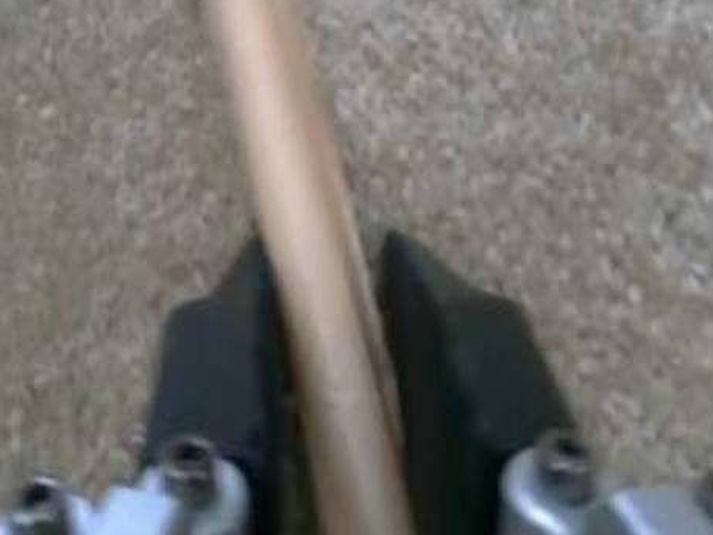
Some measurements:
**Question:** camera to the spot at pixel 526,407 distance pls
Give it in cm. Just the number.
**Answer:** 9

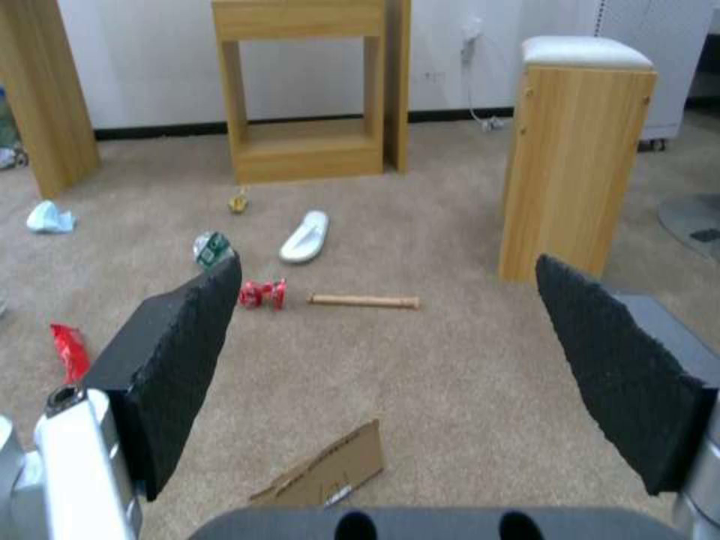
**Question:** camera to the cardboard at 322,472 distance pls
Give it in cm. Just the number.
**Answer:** 51

